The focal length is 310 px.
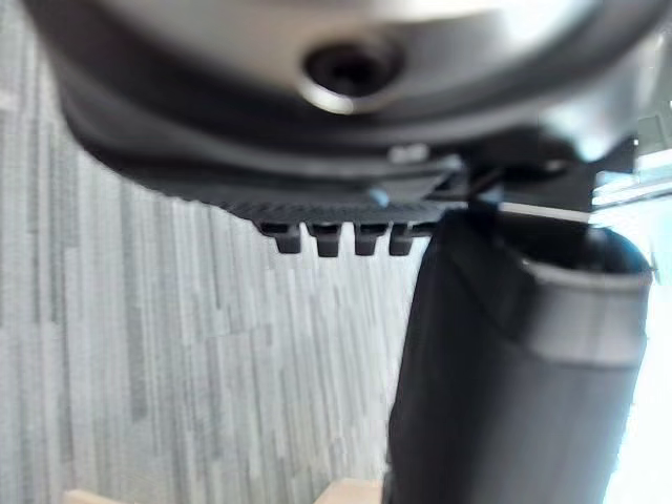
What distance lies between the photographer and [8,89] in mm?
519

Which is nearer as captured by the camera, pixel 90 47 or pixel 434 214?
pixel 90 47

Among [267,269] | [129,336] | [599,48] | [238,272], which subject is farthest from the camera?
[267,269]

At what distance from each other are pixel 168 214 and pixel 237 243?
0.703 feet

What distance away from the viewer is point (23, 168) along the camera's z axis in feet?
1.75

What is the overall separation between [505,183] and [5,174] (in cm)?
77.0

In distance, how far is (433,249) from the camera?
63mm

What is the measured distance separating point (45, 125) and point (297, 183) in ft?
2.61

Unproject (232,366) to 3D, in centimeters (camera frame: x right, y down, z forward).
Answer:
(-31.8, 25.8, 85.4)

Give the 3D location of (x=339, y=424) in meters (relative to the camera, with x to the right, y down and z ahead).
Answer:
(-0.037, 0.603, 1.241)

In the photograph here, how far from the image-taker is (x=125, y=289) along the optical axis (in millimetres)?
650

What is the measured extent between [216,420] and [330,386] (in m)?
0.52

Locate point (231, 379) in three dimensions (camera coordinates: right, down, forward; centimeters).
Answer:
(-31.8, 28.9, 84.5)

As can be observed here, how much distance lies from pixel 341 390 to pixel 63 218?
105.8 cm

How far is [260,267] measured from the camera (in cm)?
100.8

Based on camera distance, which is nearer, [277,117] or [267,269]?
[277,117]

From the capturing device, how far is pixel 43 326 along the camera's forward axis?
0.53m

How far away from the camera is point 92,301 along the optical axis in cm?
59.8

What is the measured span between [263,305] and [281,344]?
15.2 centimetres

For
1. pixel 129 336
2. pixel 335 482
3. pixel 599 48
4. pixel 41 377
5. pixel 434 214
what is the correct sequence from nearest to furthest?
1. pixel 599 48
2. pixel 434 214
3. pixel 41 377
4. pixel 129 336
5. pixel 335 482

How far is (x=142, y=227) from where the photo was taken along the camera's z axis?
2.296ft

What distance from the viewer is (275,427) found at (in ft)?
3.12

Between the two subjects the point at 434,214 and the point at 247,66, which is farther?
the point at 434,214
